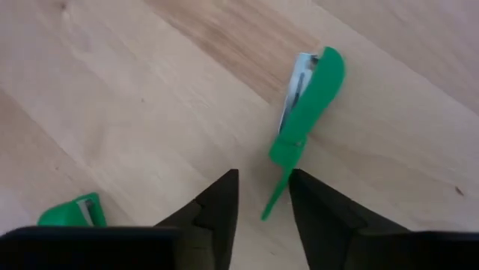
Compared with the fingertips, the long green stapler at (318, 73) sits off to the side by 2.2 cm right.
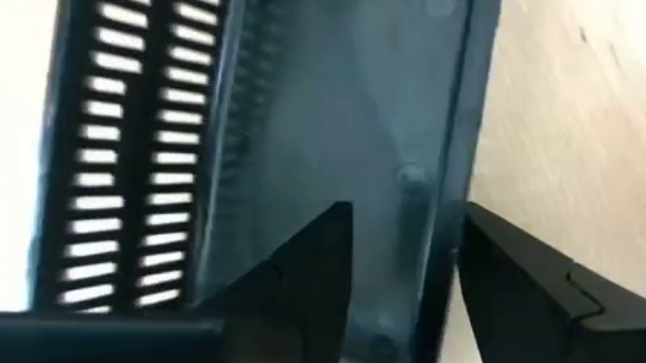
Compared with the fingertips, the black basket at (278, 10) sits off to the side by 3.7 cm left.
